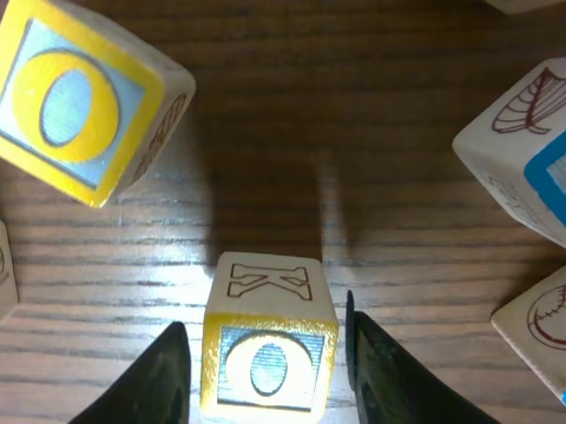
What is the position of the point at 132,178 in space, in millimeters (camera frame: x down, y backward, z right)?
(-7, -82, -33)

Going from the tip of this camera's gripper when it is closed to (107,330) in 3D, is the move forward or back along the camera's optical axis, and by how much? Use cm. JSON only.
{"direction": "forward", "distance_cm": 2.3}

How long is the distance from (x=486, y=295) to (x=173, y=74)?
106 mm

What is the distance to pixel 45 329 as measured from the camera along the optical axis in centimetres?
11.7

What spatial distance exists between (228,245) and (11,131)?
6.0 cm

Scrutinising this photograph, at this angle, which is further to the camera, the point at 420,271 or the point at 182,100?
the point at 420,271

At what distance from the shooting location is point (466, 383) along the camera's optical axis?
128mm

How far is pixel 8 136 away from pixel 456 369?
0.14m

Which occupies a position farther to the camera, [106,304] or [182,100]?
[106,304]

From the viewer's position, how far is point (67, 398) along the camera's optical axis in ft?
0.41

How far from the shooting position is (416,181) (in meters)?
0.10

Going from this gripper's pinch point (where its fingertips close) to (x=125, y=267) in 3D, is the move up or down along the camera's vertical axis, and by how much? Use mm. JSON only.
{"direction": "up", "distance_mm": 18}

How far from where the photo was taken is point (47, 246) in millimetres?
108

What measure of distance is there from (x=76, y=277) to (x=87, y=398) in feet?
0.15

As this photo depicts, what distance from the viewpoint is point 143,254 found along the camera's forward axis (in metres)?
0.11

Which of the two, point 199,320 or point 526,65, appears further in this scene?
point 199,320

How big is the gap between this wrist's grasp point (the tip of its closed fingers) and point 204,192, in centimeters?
4.4

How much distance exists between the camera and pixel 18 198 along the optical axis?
10.3 centimetres

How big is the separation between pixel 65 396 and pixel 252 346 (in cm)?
8.7

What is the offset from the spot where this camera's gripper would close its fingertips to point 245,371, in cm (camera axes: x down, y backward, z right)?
(0.1, 1.0, -0.2)

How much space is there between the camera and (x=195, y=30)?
0.298ft

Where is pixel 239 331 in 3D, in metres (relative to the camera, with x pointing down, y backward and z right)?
(0.026, -0.082, -0.009)

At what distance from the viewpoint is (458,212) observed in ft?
0.36

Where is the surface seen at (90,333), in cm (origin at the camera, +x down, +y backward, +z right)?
(3.9, -11.8, -6.1)

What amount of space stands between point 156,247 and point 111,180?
0.04m
